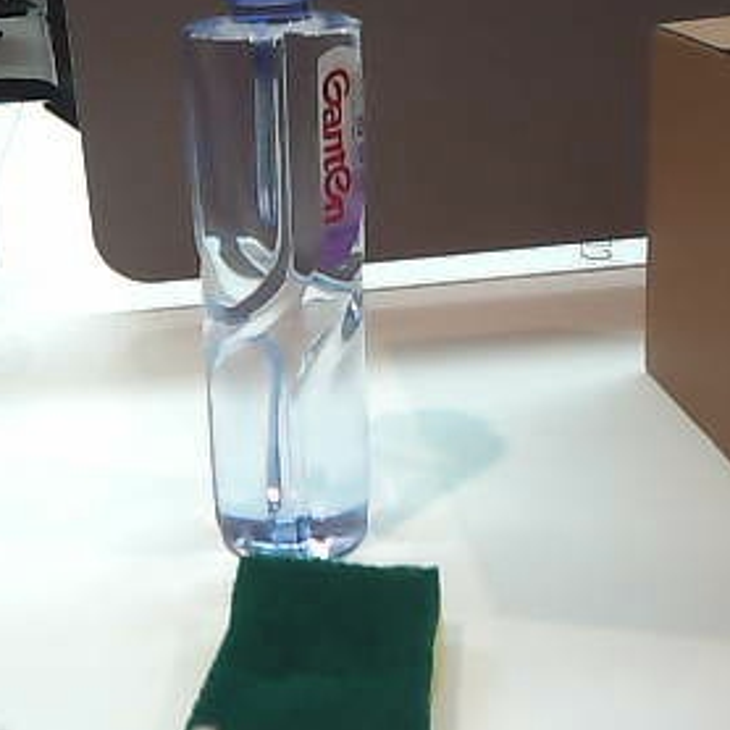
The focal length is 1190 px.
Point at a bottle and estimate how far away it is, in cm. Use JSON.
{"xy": [277, 242], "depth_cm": 41.6}
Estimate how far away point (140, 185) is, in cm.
69.9
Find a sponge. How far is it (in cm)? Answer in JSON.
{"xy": [332, 705], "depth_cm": 34.8}
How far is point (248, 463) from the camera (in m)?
0.46
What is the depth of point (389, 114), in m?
0.69
